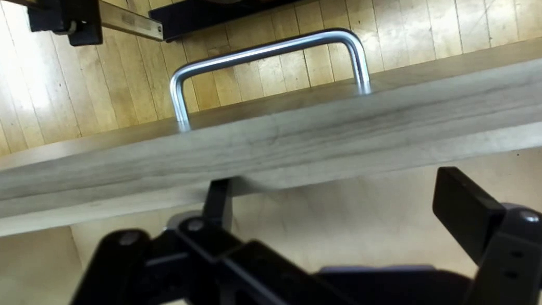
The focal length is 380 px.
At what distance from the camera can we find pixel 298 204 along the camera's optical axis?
0.258 metres

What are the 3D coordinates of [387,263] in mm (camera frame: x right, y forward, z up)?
(78, 261, -74)

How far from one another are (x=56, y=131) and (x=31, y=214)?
0.971 m

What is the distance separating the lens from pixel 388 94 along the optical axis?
0.428 feet

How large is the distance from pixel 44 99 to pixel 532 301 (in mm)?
1136

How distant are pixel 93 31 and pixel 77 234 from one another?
0.484 feet

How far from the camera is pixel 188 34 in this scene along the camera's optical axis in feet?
2.987

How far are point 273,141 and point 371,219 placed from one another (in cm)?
13.9

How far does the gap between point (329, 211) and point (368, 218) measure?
1.01 inches

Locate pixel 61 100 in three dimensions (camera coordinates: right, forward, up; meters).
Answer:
(-0.549, 0.987, 0.137)

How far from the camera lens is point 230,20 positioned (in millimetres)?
833

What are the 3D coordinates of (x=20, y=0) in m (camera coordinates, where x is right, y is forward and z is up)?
(-0.139, 0.207, 0.084)

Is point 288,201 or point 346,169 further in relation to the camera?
point 288,201

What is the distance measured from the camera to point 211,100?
93.4 centimetres

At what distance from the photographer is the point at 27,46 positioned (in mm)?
977

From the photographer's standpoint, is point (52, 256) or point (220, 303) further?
point (52, 256)

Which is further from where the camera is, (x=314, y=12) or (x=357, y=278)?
(x=314, y=12)

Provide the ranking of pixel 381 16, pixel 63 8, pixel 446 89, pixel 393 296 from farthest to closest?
pixel 381 16
pixel 63 8
pixel 446 89
pixel 393 296

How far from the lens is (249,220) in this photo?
265mm

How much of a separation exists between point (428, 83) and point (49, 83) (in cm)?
107.6

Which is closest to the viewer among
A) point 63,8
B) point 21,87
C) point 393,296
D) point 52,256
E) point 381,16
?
point 393,296

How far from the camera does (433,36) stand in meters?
0.851

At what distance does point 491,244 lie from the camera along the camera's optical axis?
0.100 metres
